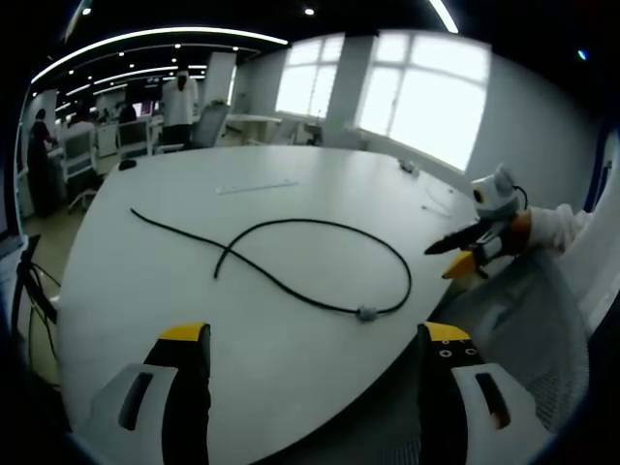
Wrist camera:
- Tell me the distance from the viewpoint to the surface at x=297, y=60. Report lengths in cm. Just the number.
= 299.1
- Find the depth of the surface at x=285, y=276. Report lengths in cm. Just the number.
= 34.0
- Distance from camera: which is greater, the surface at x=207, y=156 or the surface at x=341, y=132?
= surface at x=341, y=132
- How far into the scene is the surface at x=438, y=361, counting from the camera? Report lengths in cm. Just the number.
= 6.3
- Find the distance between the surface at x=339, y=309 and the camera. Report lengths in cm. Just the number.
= 29.8
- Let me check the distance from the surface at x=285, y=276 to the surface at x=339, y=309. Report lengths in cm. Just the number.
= 10.6
